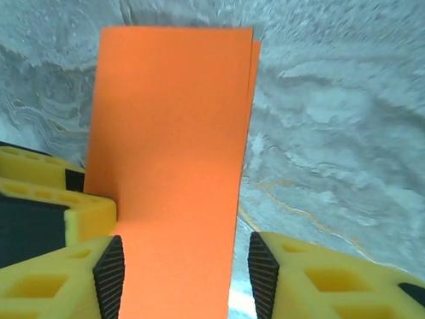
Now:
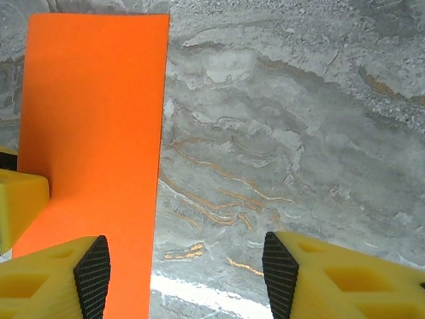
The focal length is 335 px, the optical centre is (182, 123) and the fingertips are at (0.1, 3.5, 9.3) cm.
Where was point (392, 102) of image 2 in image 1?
out of view
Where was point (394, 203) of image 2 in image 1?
out of view
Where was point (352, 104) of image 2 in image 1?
out of view
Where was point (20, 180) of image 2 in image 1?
[90, 206]
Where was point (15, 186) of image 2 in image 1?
[86, 213]
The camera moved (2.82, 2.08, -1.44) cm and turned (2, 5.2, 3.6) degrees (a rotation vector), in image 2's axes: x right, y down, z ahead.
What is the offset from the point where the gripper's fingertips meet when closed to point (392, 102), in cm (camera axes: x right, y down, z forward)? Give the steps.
Same point in image 1: out of view, so can't triangulate
Estimated depth ≈ 12.6 cm
Right of the camera = (x − centre x) × depth / focal length = (392 − 182) × 12.6 / 335 = 7.9 cm
Down from the camera = (y − centre y) × depth / focal length = (102 − 123) × 12.6 / 335 = -0.8 cm
From the fingertips = (right, down, depth) − fingertips = (7.9, -0.8, 12.6) − (0.1, 3.5, 9.3) = (7.8, -4.3, 3.3) cm
If I closed now, would that point be between the fingertips? no
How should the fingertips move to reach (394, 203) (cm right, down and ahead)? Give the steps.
Same point in image 1: out of view, so can't triangulate
Estimated depth ≈ 12.4 cm
Right of the camera ≈ 8.0 cm
Down from the camera ≈ 3.0 cm
From the fingertips = (right, down, depth) − fingertips = (8.0, 3.0, 12.4) − (0.1, 3.5, 9.3) = (7.9, -0.5, 3.1) cm
If I closed now, would that point be between the fingertips? no
